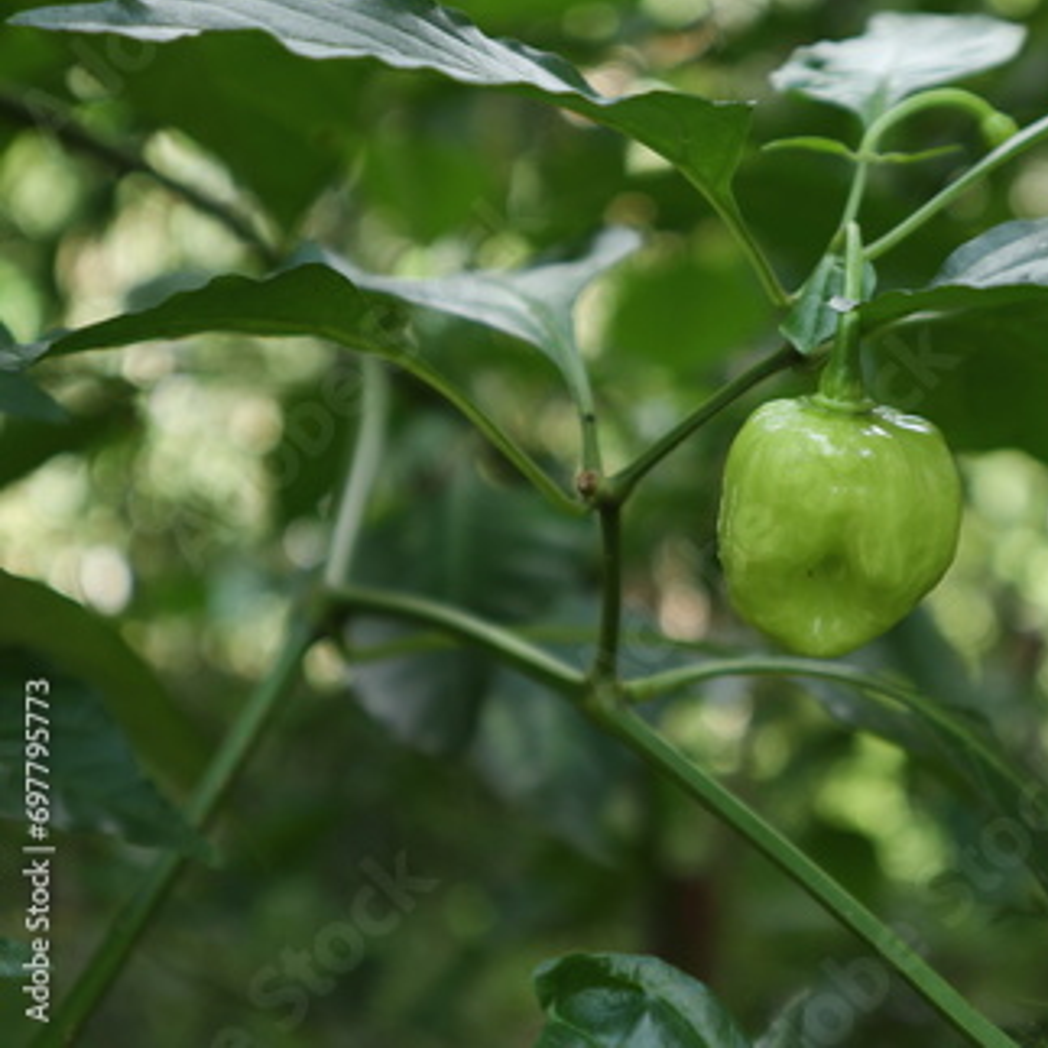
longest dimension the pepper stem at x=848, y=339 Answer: Approximately 2.8 cm.
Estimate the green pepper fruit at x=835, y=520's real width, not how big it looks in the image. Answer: Approximately 3.7 cm.
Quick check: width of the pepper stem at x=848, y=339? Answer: Approximately 0.4 cm.
